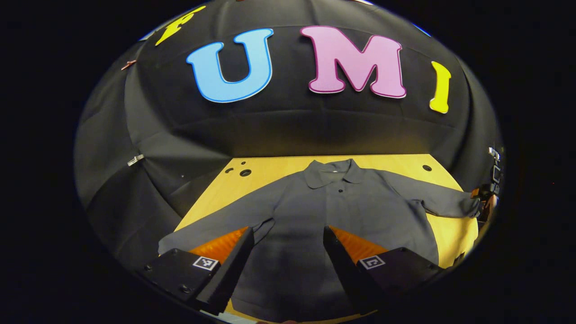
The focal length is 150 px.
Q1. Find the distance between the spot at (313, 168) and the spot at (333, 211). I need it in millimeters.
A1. In the real scene, the spot at (313, 168) and the spot at (333, 211) are separated by 224 millimeters, point to point.

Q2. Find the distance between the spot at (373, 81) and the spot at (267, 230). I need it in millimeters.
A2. In the real scene, the spot at (373, 81) and the spot at (267, 230) are separated by 605 millimeters, point to point.

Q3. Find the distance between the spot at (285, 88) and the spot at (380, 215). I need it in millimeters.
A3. In the real scene, the spot at (285, 88) and the spot at (380, 215) are separated by 522 millimeters, point to point.

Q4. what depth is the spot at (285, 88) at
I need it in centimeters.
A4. In camera coordinates, the spot at (285, 88) has a depth of 41.4 centimeters.

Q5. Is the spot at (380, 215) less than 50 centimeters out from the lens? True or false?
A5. True.

